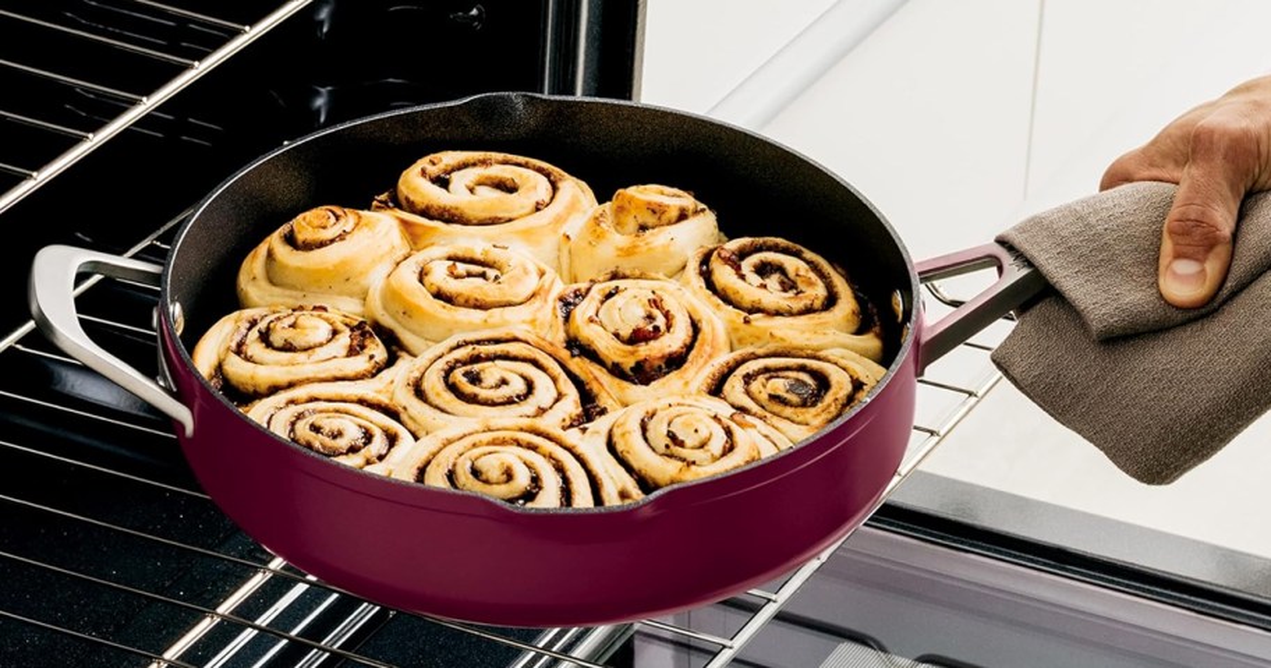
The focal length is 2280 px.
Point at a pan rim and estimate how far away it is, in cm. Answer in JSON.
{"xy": [494, 504], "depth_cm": 83.2}
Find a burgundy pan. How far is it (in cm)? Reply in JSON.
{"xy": [498, 533], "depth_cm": 84.1}
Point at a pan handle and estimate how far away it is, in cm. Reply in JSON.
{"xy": [67, 320], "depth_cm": 91.2}
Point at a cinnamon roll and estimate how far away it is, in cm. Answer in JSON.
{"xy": [514, 466], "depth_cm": 90.4}
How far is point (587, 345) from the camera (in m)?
0.998
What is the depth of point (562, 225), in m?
1.081
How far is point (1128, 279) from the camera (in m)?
1.004
